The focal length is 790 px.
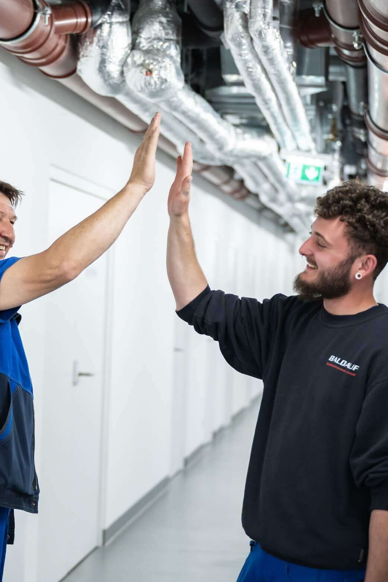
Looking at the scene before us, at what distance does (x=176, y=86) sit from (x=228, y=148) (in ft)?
4.44

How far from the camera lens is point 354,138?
6099 mm

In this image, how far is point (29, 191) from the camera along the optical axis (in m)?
3.49

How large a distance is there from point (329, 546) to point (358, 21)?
6.15 ft

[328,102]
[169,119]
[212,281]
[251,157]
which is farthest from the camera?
[212,281]

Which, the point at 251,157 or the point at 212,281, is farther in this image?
the point at 212,281

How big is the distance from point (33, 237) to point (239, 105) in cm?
300

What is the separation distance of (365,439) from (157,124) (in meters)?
0.89

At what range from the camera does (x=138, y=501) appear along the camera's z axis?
5.55 metres

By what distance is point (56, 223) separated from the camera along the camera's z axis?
3889 mm

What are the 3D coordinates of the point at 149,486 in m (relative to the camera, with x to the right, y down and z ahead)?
(-0.33, 1.44, 5.82)

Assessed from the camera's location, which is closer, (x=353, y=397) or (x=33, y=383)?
(x=353, y=397)

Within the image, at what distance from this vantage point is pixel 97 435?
4662 mm

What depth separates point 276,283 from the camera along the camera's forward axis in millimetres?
13978

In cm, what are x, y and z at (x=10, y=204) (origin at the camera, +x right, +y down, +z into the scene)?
(-50, -23, 210)

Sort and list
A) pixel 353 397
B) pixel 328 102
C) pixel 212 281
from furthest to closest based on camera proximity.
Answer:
pixel 212 281 > pixel 328 102 > pixel 353 397

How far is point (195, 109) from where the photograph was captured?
13.2ft

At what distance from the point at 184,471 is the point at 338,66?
371 centimetres

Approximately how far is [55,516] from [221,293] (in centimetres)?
232

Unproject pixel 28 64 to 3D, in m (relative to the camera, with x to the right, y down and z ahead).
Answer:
(-0.67, -0.92, 3.14)

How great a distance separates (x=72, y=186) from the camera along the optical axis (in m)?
4.06

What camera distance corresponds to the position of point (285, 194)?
725 centimetres

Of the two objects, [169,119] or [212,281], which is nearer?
[169,119]
